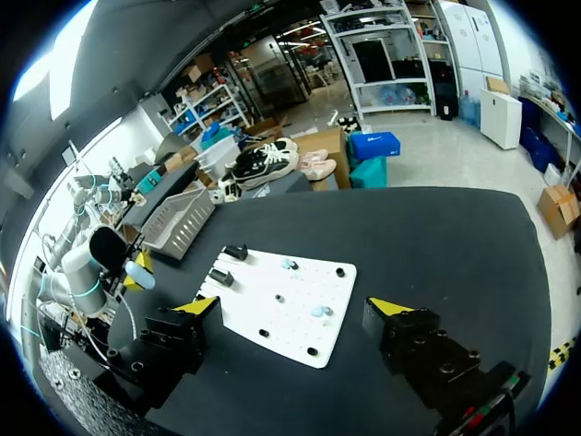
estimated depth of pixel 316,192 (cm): 45
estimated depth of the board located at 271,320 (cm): 26
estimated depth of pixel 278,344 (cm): 23
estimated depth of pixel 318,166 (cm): 90
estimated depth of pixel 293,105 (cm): 434
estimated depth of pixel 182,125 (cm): 379
